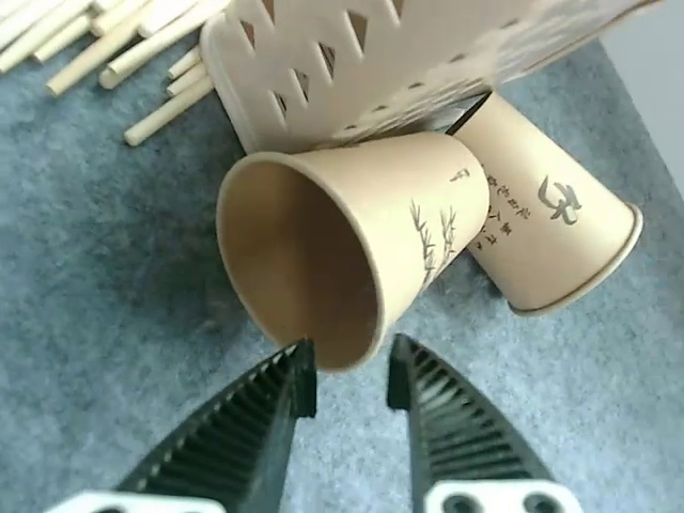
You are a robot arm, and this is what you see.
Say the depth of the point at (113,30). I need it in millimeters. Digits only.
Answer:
167
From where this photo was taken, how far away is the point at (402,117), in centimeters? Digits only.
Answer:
18.3
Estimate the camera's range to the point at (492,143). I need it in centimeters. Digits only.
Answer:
20.9
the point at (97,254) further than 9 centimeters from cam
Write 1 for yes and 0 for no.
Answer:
1
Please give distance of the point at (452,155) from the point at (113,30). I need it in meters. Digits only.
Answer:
0.127
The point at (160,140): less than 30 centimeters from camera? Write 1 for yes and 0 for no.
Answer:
1
